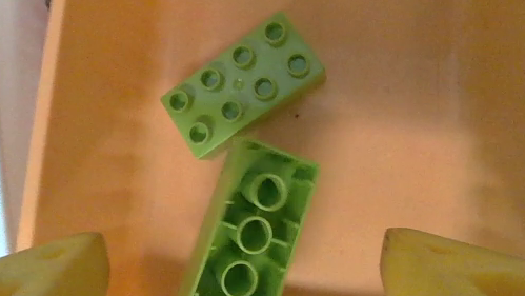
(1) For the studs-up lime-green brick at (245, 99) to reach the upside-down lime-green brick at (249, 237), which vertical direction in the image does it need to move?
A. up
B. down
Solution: B.
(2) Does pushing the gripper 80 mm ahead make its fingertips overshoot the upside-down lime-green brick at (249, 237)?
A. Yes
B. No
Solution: A.
